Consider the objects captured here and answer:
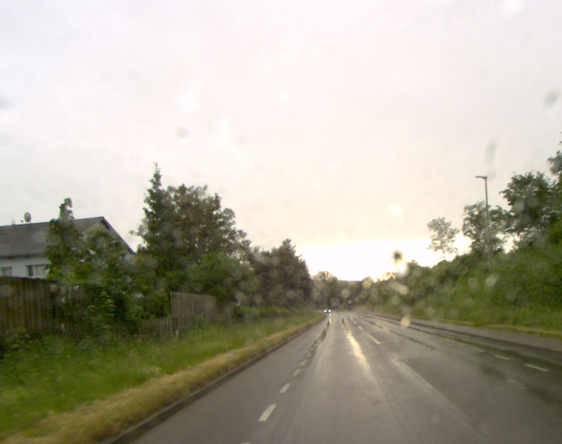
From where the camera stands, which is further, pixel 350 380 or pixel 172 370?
pixel 172 370

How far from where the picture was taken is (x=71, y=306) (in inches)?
471

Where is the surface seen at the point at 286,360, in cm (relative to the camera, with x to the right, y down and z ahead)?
(22, 461, 1317)

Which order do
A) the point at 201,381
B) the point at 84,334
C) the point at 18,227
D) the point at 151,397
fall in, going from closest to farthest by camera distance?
the point at 151,397, the point at 201,381, the point at 84,334, the point at 18,227

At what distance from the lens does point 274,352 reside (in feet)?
50.1

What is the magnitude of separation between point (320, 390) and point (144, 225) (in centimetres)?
2749

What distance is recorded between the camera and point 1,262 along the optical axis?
126 ft

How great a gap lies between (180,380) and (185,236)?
2148 centimetres

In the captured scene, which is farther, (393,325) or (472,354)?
(393,325)

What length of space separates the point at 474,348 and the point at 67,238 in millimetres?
28353

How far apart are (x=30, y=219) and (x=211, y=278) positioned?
27311 millimetres

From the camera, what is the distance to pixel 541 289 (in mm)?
17174

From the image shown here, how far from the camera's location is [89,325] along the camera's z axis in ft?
39.7

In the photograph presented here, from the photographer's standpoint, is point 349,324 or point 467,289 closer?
point 467,289

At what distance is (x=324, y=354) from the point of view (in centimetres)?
1407

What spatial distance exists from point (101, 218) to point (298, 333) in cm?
2722

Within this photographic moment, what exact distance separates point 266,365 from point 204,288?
15275mm

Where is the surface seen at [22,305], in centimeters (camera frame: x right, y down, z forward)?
(-614, 211, 1063)

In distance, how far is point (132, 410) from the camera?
594 centimetres

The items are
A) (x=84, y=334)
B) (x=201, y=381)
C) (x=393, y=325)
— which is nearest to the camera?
(x=201, y=381)

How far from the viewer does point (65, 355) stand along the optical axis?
1048 centimetres

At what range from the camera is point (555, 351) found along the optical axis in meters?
10.1

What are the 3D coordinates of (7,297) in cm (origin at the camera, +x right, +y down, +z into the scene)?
(-620, 185, 1028)
